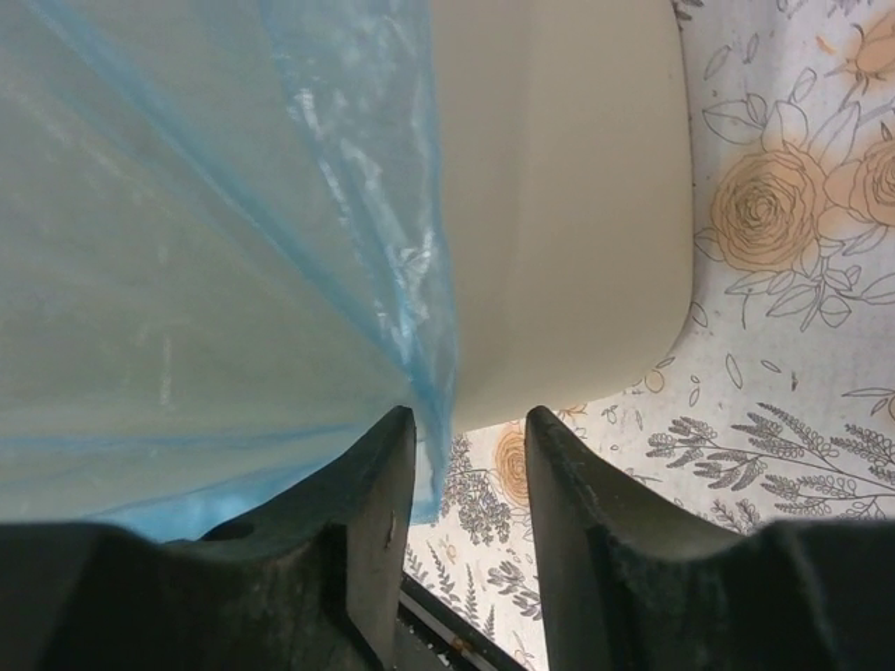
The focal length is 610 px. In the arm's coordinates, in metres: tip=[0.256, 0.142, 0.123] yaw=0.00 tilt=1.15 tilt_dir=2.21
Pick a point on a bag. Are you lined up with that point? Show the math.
Bag: at (164, 301)
Where the gripper would land if lowered vertically: (731, 380)
Offset right in the picture ≈ -0.007 m
Offset up in the picture ≈ 0.029 m
Picture right, in the arm's axes = (cos(yaw), sin(yaw)) = (cos(0.00), sin(0.00)) = (1.000, 0.000)
Picture up, in the arm's axes = (-sin(yaw), cos(yaw)) = (0.000, 1.000)
Move = offset right × picture right + offset up × picture up = -0.007 × (1.000, 0.000) + 0.029 × (0.000, 1.000) = (-0.007, 0.029) m
New position = tip + move = (0.256, 0.142) + (-0.007, 0.029) = (0.249, 0.171) m
Length of the move = √((-0.007)² + 0.029²) = 0.030 m
Lined up (within 0.02 m)? 0.030 ≥ 0.02, so no
